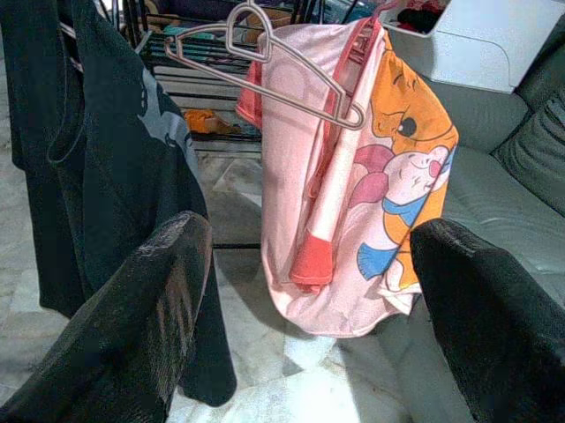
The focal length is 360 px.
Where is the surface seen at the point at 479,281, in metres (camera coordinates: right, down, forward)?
(0.039, 0.014, 0.071)

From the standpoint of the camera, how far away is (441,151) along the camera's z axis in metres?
0.522

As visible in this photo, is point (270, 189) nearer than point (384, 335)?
Yes

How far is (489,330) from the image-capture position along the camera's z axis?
0.068 metres

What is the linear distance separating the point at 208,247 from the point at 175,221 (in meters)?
0.014

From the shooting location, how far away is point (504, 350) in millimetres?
64

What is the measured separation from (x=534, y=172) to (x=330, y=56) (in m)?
0.782

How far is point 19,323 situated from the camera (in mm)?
896

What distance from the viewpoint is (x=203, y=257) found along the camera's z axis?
9.3cm

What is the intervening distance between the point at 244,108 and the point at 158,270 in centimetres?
65.9

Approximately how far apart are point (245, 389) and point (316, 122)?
2.093 ft

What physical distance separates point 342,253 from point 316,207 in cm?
9.7

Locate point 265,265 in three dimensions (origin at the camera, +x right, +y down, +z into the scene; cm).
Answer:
(-3.5, 12.2, 76.3)

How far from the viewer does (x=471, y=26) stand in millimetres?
1021

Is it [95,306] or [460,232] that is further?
[460,232]

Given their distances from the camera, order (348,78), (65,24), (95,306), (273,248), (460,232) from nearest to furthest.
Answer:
(95,306) < (460,232) < (65,24) < (348,78) < (273,248)

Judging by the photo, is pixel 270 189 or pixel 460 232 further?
pixel 270 189

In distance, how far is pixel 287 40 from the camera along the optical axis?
22.68 inches

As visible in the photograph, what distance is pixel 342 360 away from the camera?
36.73 inches

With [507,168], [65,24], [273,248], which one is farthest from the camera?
[507,168]

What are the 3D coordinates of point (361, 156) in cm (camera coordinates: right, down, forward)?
(12.7, -8.3, 57.0)

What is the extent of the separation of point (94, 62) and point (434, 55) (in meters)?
0.969

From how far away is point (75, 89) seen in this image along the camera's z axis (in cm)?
44.9
